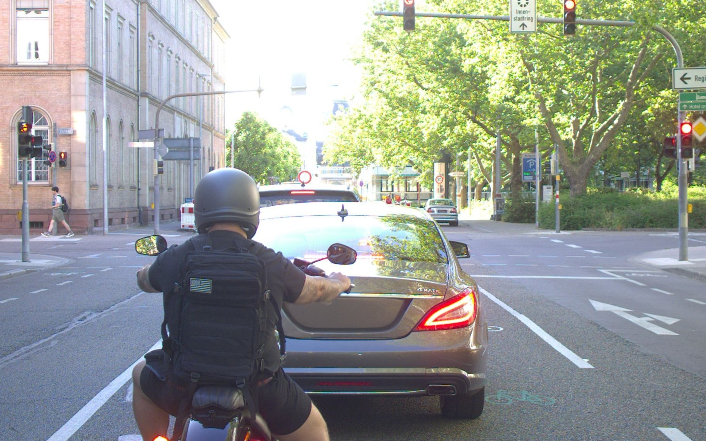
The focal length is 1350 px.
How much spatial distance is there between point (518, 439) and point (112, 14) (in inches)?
1783

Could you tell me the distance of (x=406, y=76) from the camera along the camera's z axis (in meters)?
76.7

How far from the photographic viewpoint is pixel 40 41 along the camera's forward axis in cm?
4891

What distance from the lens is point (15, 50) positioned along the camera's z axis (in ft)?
158

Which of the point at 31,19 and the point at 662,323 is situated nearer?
the point at 662,323

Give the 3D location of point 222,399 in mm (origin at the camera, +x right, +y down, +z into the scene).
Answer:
(-469, 635, 4834)

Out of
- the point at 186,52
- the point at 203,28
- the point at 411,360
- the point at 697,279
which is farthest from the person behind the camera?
the point at 203,28

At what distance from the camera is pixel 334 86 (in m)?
51.7

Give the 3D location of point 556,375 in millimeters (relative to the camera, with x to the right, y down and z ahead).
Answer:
(1725, 1310, 11472)

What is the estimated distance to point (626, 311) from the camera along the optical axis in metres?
17.8

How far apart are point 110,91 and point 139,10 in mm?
7424

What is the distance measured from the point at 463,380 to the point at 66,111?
42.1 meters

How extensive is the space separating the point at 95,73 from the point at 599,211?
20822 mm

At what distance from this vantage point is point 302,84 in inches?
2035

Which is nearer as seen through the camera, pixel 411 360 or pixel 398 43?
pixel 411 360

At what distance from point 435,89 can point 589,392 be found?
62.4 m

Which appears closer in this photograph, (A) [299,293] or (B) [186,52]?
(A) [299,293]

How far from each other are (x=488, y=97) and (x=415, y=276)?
62512mm

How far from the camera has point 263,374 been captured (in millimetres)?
4906

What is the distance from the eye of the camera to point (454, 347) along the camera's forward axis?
26.1ft

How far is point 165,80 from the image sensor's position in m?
63.4

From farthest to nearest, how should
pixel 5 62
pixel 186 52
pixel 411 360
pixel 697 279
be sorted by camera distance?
pixel 186 52 > pixel 5 62 > pixel 697 279 > pixel 411 360

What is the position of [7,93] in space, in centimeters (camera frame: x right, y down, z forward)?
(-1239, -451, 4831)
